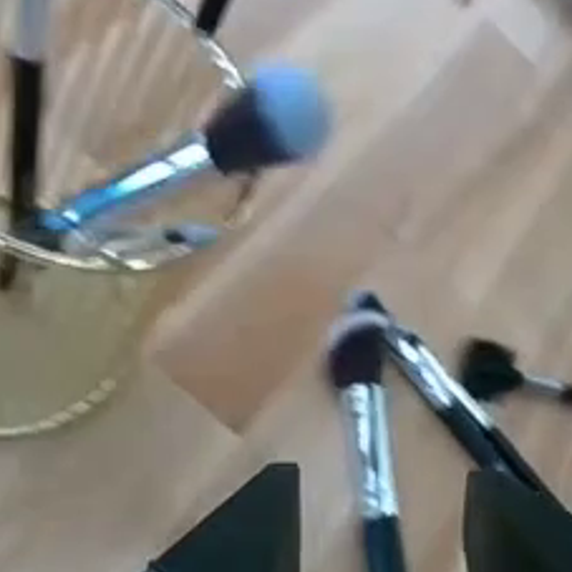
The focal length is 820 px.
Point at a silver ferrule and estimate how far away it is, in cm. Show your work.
Position in the image: (359, 396)
Endpoints: (361, 383), (377, 516)
Size in the image = sqrt((377 - 361)**2 + (516 - 383)**2) = 134 px
Physical size ~ 4.6 cm
Depth = focal length * physical size / size in the image = 820 * 4.6 / 134 = 28.1 cm
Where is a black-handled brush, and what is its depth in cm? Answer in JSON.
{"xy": [495, 376], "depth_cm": 32.6}
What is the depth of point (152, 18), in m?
0.183
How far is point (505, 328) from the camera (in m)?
0.343
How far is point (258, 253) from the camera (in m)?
0.296
